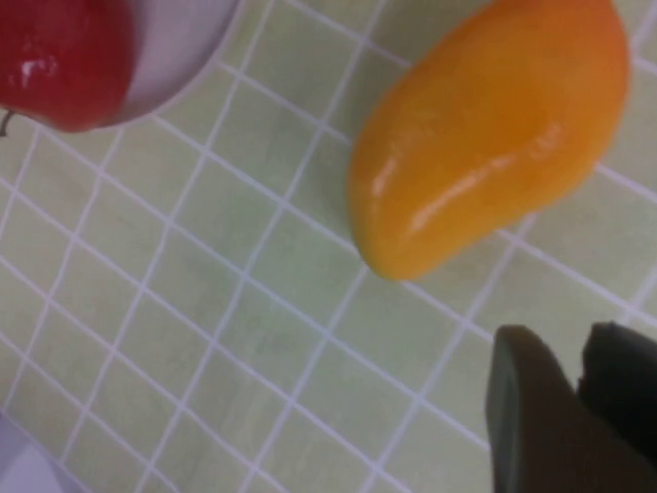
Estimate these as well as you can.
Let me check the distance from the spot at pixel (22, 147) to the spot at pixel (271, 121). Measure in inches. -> Straight line: 6.3 inches.
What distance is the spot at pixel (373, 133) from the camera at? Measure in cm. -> That's 23.4 centimetres.
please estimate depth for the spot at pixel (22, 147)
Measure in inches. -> 14.3 inches or so.
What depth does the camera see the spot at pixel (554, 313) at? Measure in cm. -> Approximately 26.2 centimetres.
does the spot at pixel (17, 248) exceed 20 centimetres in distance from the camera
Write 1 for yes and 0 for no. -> 1
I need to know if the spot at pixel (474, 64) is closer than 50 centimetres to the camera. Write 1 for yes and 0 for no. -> 1
